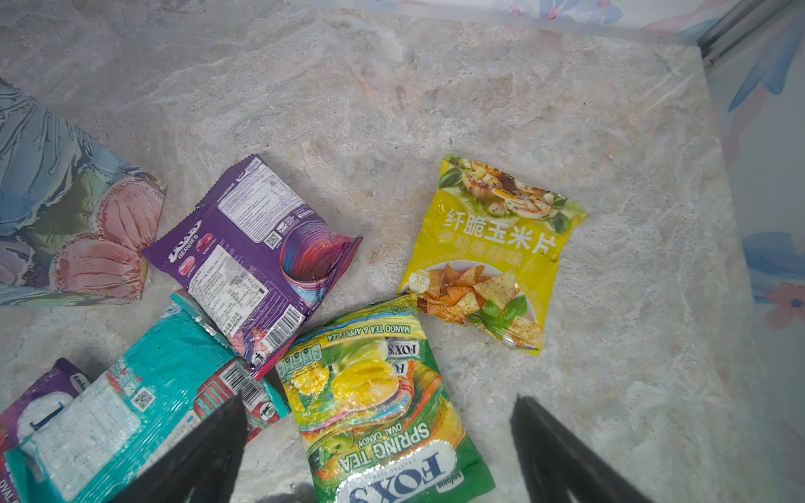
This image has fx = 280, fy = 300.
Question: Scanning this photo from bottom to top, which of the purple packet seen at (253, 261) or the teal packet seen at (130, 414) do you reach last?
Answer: the purple packet

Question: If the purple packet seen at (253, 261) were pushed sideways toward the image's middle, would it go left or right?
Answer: right

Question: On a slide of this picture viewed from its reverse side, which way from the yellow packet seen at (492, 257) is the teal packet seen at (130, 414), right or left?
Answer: right

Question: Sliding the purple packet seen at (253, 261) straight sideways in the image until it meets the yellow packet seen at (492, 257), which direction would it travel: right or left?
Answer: right

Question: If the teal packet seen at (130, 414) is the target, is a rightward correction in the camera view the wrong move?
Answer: yes

